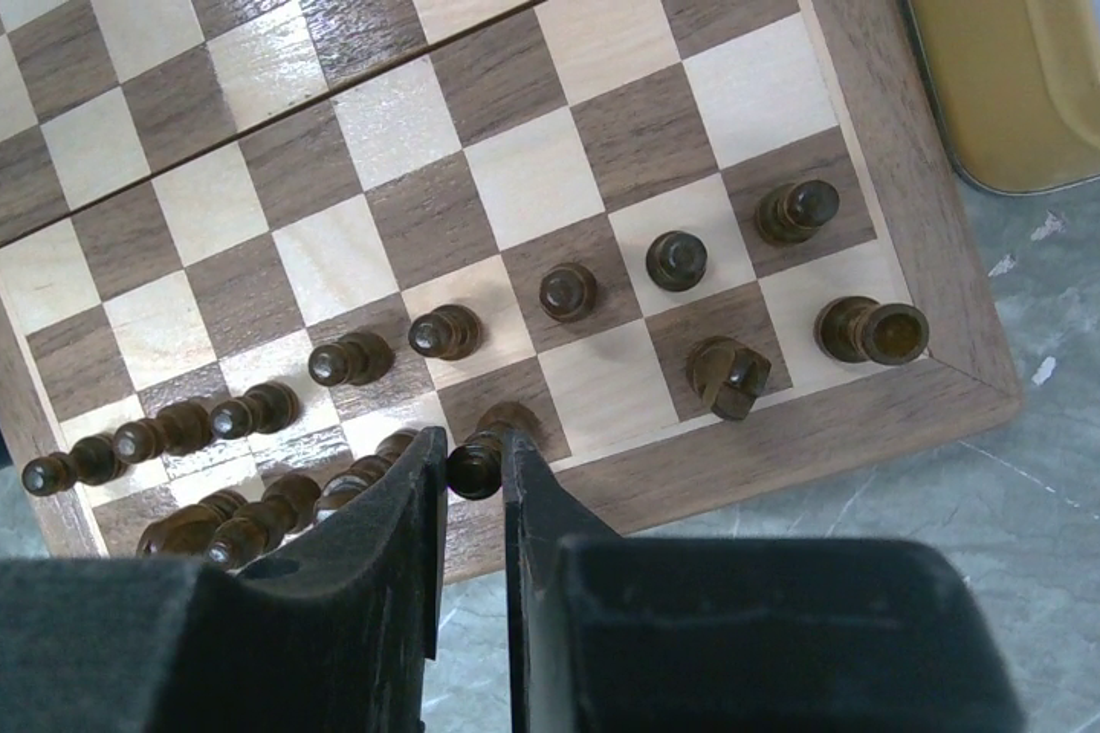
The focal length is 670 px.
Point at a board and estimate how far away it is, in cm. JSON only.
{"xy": [604, 125], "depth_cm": 17.5}
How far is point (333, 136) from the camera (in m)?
0.19
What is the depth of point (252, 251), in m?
0.20
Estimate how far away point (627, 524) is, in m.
0.18
